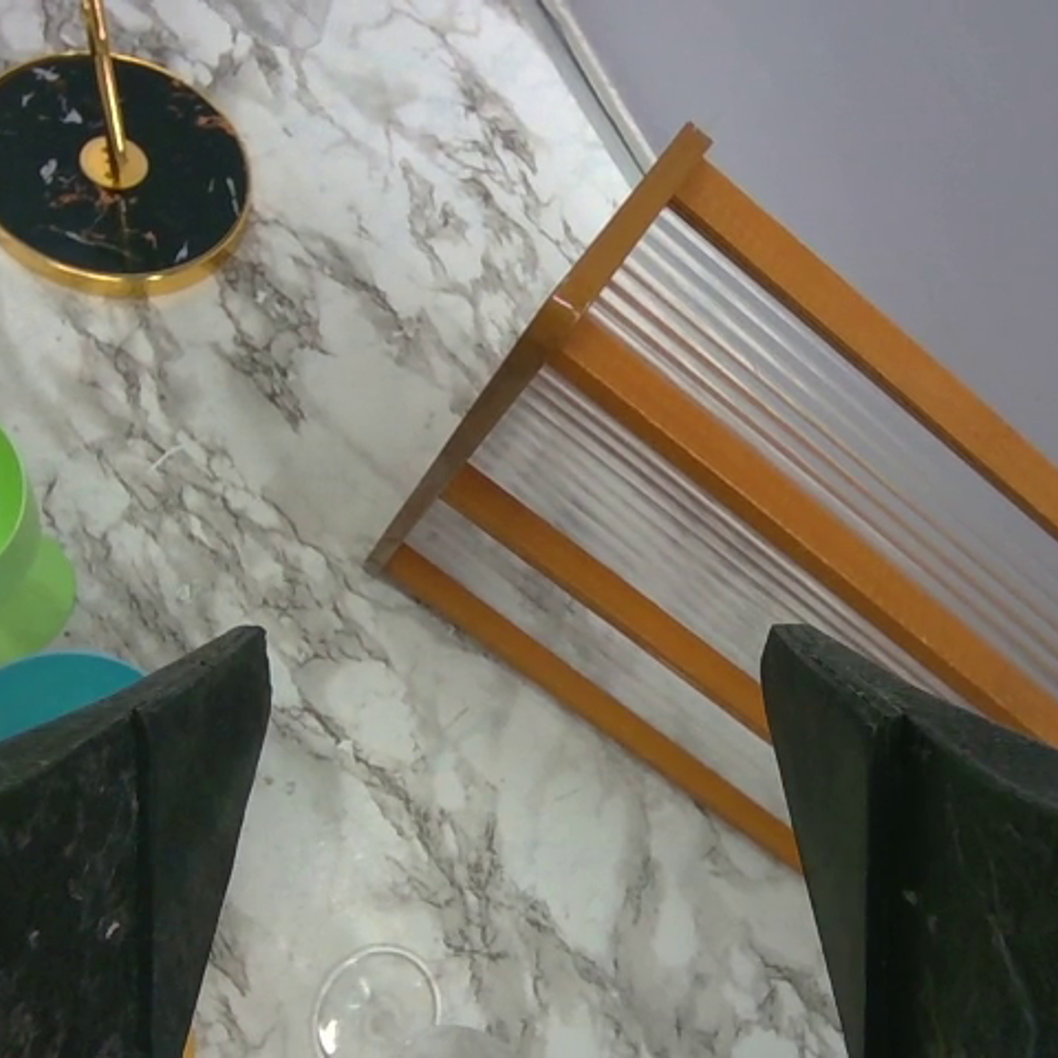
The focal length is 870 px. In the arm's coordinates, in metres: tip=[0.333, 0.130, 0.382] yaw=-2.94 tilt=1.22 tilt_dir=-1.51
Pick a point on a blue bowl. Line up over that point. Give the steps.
Blue bowl: pixel (40, 688)
Spot straight below the gripper: (289, 763)
Error right in the image ≈ -0.102 m
Error up in the image ≈ 0.014 m
Image right, in the arm's axes = (cos(yaw), sin(yaw)) = (cos(-2.94), sin(-2.94)) = (-0.980, -0.200)
Image up, in the arm's axes = (-sin(yaw), cos(yaw)) = (0.200, -0.980)
Move = error right × image right + error up × image up = -0.102 × (-0.980, -0.200) + 0.014 × (0.200, -0.980) = (0.103, 0.007) m
Target = tip + move = (0.333, 0.130) + (0.103, 0.007) = (0.436, 0.137) m
Length of the move = √(0.103² + 0.007²) = 0.103 m
Lined up to begin with (within 0.02 m)? 0.103 ≥ 0.02, so no
